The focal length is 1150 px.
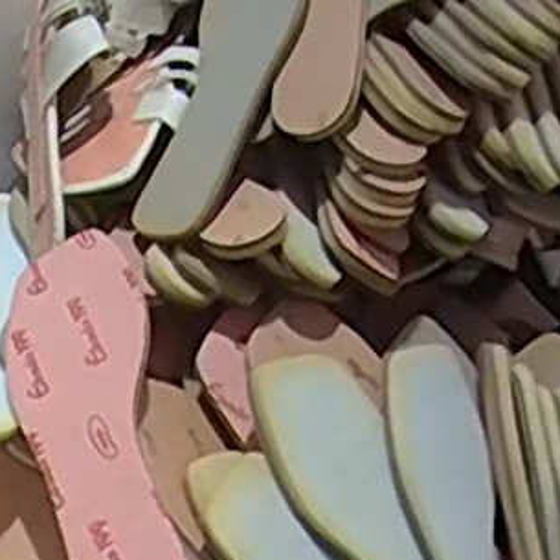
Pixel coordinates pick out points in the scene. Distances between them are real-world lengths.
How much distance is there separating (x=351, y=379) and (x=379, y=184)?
113 millimetres

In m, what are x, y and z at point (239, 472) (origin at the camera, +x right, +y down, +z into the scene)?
(-0.022, 0.104, 0.614)

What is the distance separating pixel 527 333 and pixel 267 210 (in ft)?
0.850

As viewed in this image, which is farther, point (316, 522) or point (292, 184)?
point (292, 184)

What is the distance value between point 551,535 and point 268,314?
20.0 cm

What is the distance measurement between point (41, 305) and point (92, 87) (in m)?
0.176

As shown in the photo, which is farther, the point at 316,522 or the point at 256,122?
the point at 256,122

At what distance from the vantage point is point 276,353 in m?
0.664

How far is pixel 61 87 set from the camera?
701 mm

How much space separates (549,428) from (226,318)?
19.3 centimetres

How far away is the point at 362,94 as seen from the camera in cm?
67.6

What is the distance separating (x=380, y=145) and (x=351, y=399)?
5.90 inches

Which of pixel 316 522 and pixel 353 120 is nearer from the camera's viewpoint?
pixel 316 522

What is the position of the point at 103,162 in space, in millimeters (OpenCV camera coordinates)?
(-105, -70, 679)

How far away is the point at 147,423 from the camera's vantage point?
624 mm

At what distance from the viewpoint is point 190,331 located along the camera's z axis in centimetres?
66.5

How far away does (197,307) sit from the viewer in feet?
2.166

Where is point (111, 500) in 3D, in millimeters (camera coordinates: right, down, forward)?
(-85, 111, 571)

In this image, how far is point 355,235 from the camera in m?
0.682

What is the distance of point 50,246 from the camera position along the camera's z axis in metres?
0.680

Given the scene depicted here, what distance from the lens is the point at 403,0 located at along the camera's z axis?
0.693 meters
